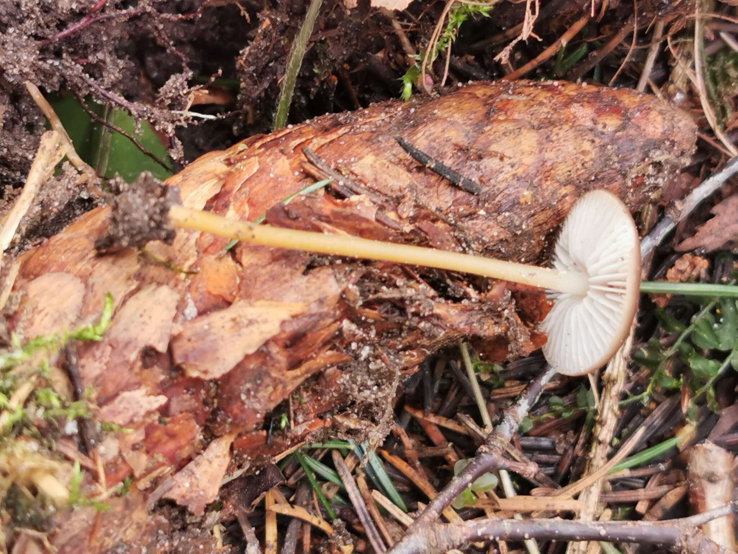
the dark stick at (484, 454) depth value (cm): 9
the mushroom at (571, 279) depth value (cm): 9
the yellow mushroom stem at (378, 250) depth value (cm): 8
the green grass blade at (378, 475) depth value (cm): 10
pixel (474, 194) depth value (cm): 8
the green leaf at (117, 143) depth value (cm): 10
